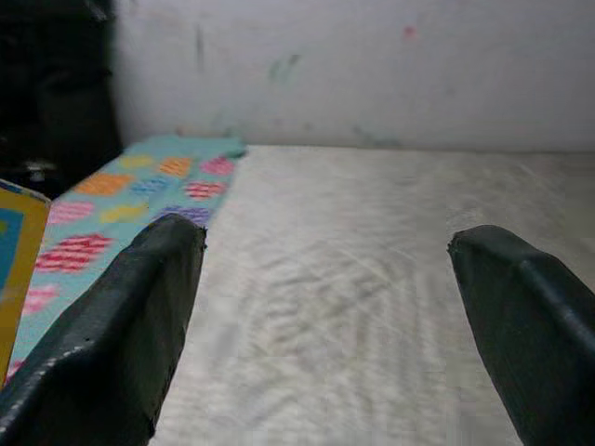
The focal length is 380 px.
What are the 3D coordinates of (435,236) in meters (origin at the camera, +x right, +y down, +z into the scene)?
(0.307, 0.038, 0.849)

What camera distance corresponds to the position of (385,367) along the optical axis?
54.7 cm

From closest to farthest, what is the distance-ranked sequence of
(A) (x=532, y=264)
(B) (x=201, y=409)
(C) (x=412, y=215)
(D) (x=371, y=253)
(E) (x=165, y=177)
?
(A) (x=532, y=264)
(B) (x=201, y=409)
(D) (x=371, y=253)
(C) (x=412, y=215)
(E) (x=165, y=177)

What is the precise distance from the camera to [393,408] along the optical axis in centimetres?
49.2

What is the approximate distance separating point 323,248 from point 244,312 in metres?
0.241

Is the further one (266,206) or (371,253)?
(266,206)

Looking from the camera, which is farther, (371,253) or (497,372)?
(371,253)

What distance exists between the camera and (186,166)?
47.96 inches

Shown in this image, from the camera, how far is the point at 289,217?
0.934 meters

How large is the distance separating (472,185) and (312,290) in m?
0.645

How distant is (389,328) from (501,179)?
28.60 inches

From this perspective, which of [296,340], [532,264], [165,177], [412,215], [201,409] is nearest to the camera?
[532,264]

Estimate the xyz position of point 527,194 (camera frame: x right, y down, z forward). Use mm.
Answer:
(617, -68, 1017)

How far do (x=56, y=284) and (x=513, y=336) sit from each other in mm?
843

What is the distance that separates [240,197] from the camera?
1.039 m

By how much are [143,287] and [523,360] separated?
0.238 ft

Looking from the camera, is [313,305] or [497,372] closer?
[497,372]

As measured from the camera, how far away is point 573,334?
0.200ft

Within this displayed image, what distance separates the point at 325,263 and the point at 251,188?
0.414m

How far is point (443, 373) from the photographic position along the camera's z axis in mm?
536

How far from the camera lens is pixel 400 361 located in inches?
21.83

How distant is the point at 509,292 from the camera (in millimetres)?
77

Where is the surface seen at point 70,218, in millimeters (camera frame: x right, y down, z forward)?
(-575, -3, 948)
